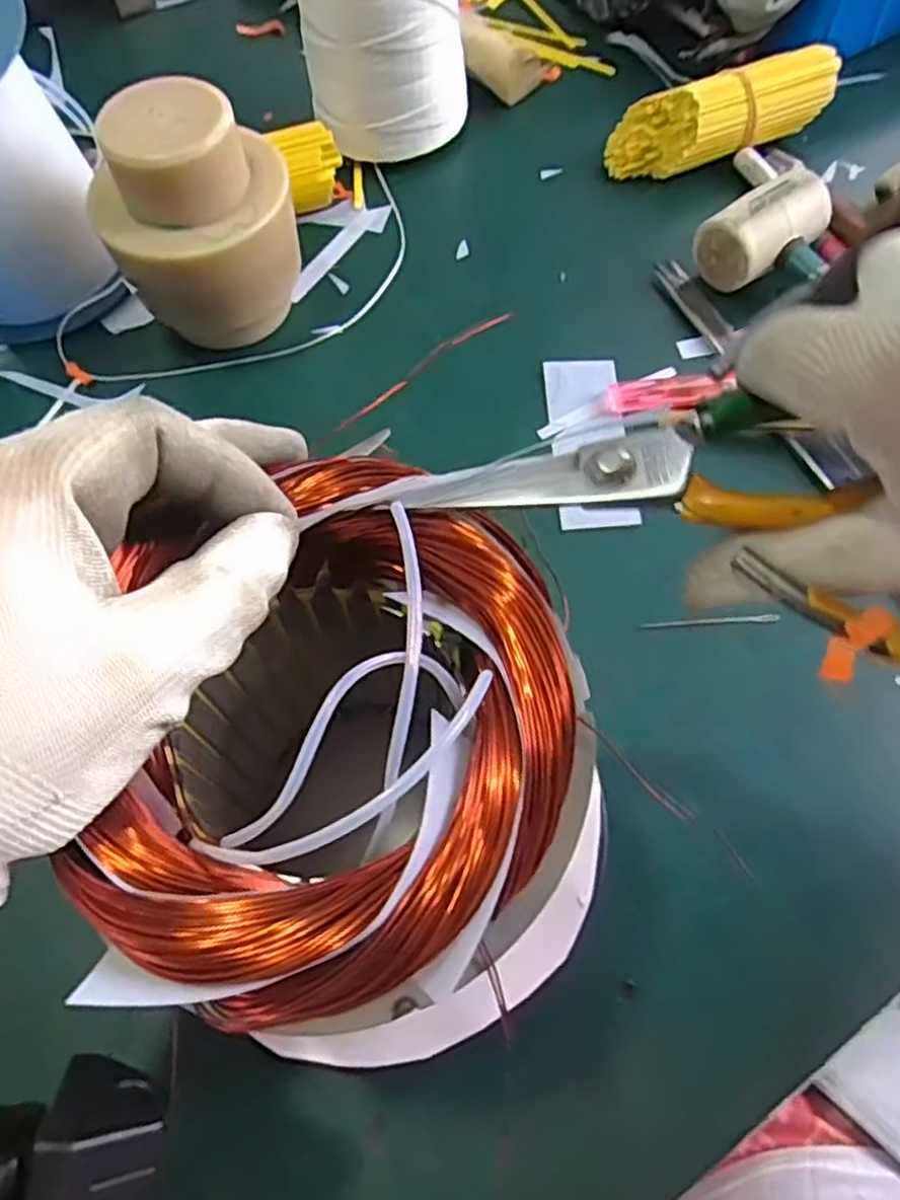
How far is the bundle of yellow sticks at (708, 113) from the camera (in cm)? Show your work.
Edge pixels: (602, 158), (838, 73)
Real size ≈ 17.7 cm
Size in the image = sqrt((838 - 602)^2 + (158 - 73)^2) = 251 px
Focal length ≈ 760 px
Distance = focal length * real size / size in the image = 760 * 17.7 / 251 = 53.6 cm
